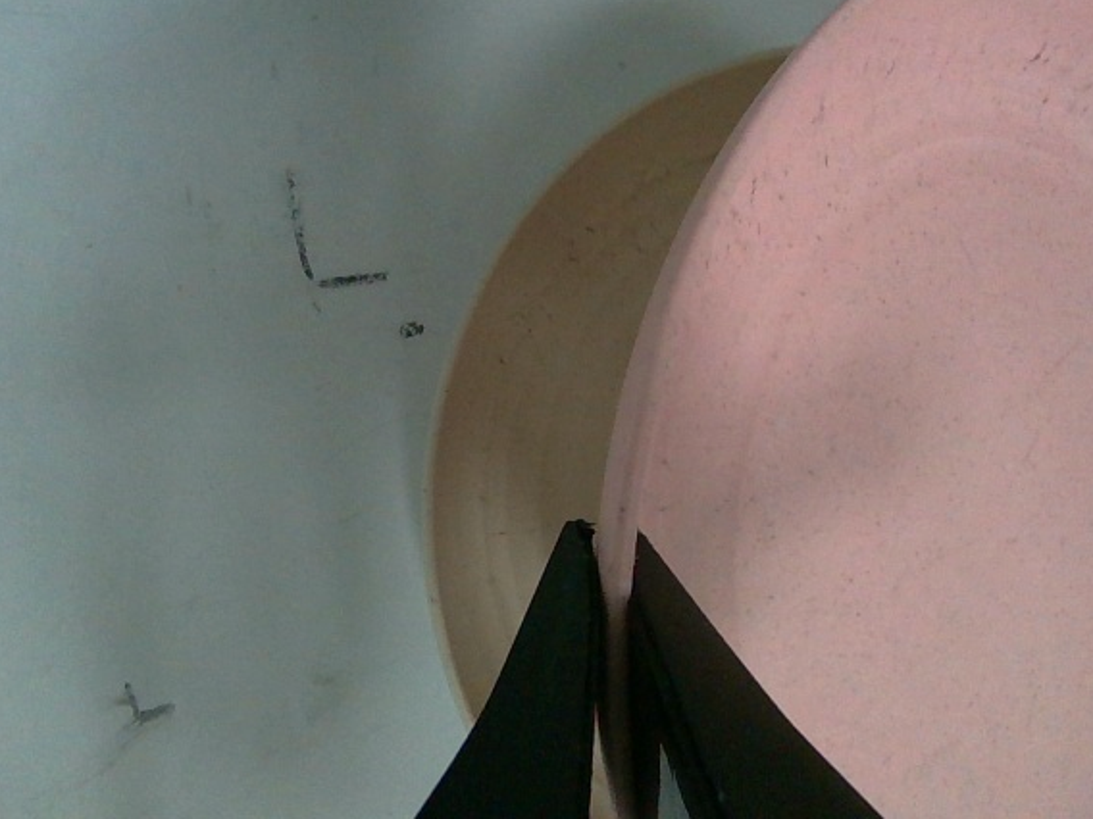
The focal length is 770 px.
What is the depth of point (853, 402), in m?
0.135
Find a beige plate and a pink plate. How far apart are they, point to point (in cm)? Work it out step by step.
Beige plate: at (535, 381), depth: about 17.7 cm
Pink plate: at (872, 445), depth: about 13.7 cm
Offset in the image plane: about 6.0 cm
Depth offset = 17.7 - 13.7 = 4.0 cm
Distance = sqrt(offset in the image plane^2 + depth offset^2) = sqrt(6.0^2 + 4.0^2) = 7.2 cm
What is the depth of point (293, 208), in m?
0.187
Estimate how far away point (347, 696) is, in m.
0.179
